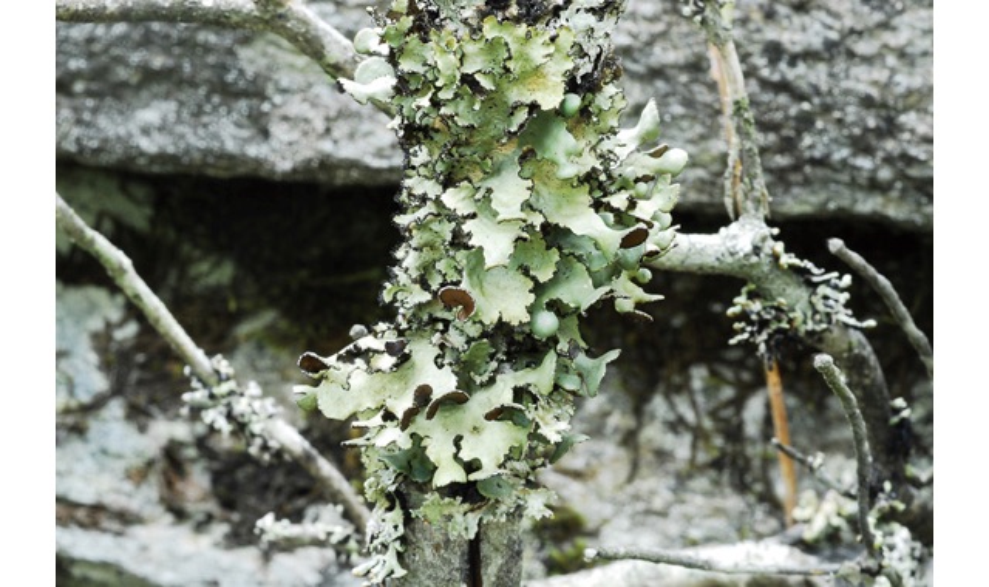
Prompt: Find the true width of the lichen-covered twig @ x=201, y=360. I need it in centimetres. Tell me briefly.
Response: My estimate is 0.4cm.

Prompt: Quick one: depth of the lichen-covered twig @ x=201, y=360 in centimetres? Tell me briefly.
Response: 32.8cm from the camera.

